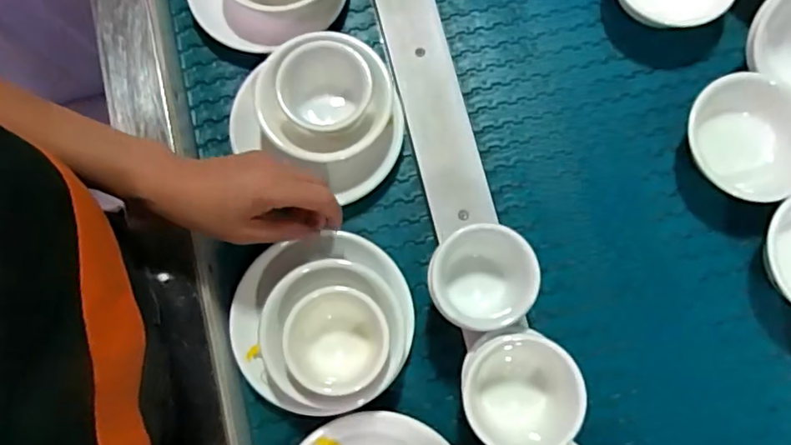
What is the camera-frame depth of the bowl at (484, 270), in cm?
45.3
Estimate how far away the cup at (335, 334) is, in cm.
46.0
